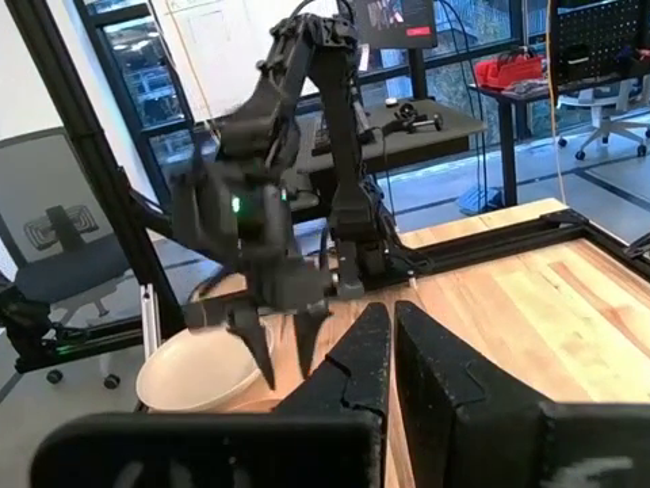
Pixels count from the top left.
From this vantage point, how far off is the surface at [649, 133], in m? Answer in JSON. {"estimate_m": 3.266}
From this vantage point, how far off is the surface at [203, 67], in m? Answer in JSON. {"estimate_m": 3.246}
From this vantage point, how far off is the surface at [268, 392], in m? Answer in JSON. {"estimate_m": 0.582}
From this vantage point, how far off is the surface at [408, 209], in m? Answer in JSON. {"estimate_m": 3.135}
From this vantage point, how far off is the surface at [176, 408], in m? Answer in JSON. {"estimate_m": 0.596}
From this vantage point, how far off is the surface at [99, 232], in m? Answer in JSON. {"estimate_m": 2.490}
